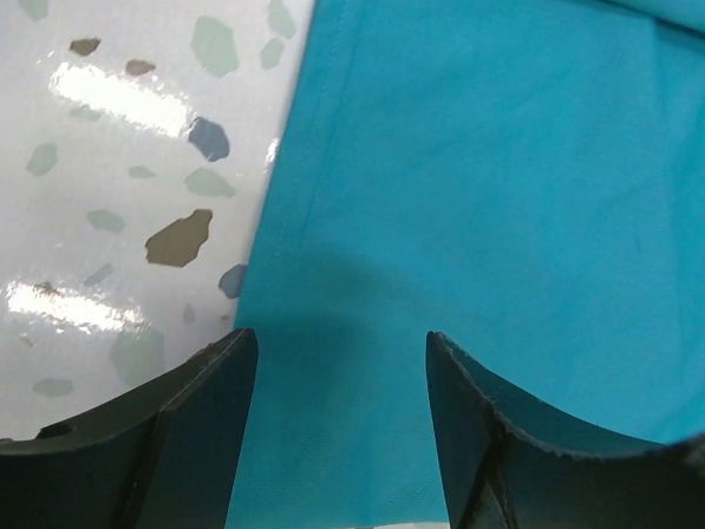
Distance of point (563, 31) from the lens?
18.6 cm
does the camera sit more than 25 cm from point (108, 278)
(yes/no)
No
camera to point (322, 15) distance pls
16.6 cm
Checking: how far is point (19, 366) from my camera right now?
15.3 cm
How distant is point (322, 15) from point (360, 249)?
8.6 cm
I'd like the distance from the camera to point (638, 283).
21.2 cm
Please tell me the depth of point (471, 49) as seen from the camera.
18.1 cm
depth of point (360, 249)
18.0 cm
